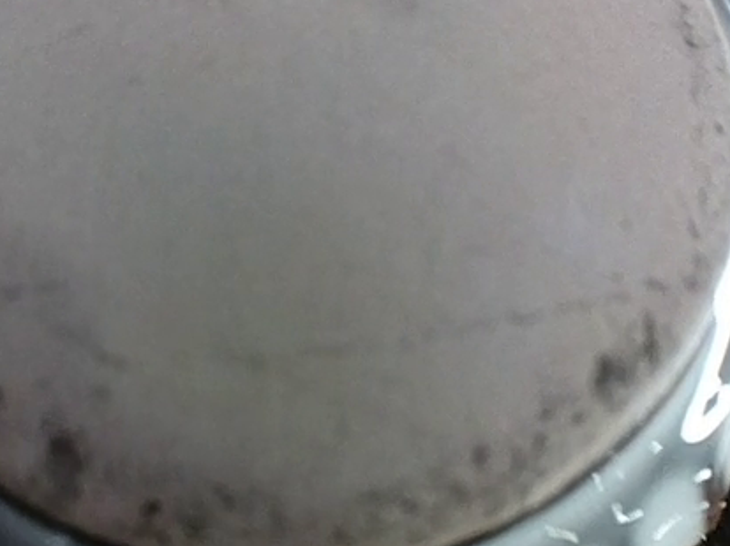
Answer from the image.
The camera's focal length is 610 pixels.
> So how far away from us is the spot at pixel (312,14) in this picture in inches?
It's 2.3 inches away.
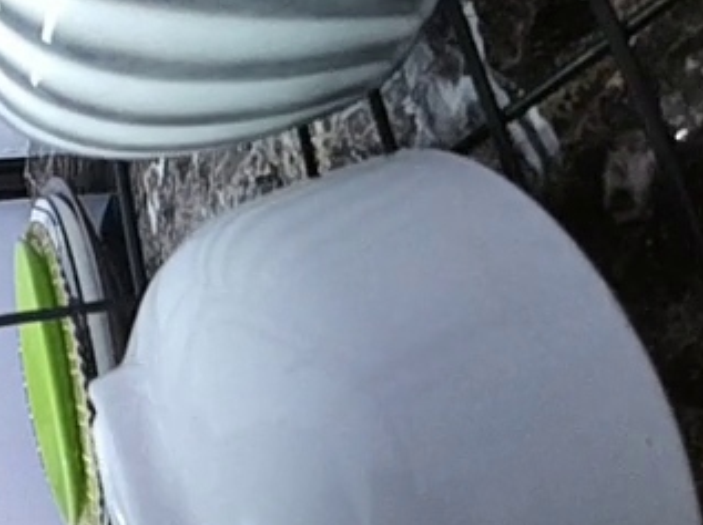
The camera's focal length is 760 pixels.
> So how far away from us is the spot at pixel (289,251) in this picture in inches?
It's 3.1 inches away.
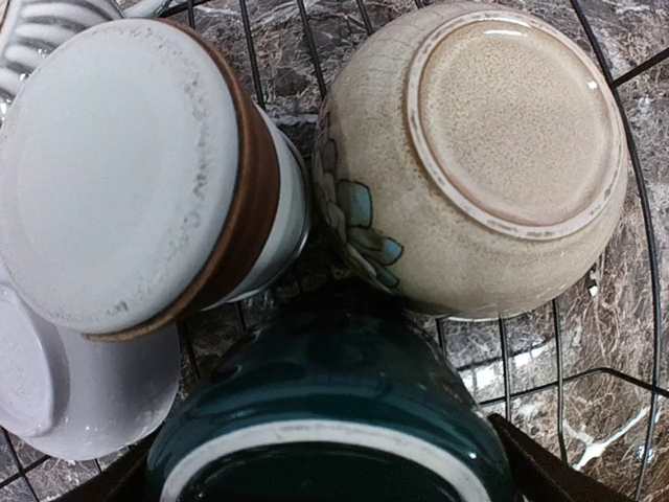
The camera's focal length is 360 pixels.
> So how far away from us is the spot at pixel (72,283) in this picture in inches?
It's 2.2 inches away.
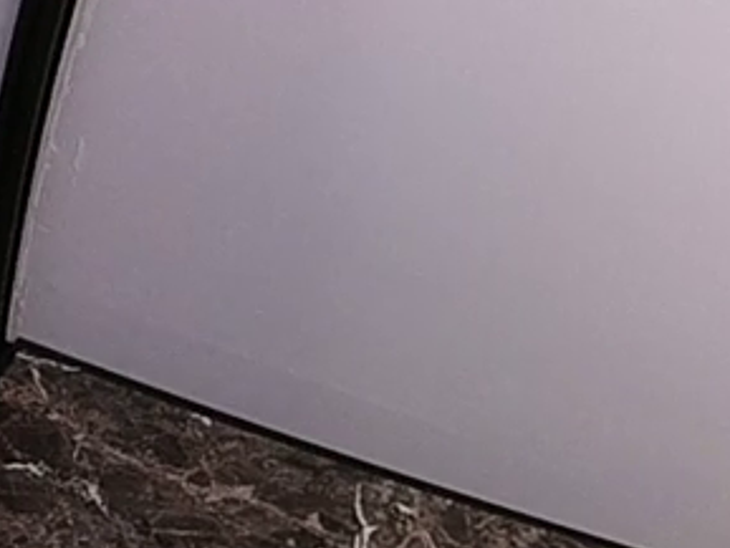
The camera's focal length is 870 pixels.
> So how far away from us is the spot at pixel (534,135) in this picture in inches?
It's 22.2 inches away.
